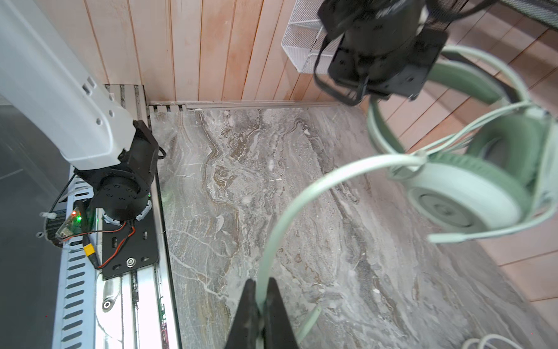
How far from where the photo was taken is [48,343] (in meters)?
0.216

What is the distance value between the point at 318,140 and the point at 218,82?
32.8 cm

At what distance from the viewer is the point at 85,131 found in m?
0.167

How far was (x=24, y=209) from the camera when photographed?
27.0cm

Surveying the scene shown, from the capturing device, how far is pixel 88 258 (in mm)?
264

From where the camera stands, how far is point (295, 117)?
2.077ft

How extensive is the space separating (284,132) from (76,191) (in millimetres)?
456

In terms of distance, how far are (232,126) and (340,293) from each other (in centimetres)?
40.9

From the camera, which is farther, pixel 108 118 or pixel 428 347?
pixel 428 347

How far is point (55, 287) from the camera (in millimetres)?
242

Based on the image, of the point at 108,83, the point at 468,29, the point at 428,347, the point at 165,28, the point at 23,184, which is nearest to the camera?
the point at 23,184

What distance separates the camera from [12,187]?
278mm

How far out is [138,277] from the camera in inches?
11.09

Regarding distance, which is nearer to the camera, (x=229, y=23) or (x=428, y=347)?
(x=428, y=347)

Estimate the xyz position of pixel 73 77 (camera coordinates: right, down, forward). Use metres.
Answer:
(-0.162, -0.072, 0.147)

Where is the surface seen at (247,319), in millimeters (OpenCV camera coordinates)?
(-11, 44, 67)

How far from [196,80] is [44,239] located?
1.468ft

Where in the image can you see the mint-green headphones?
[464,201]
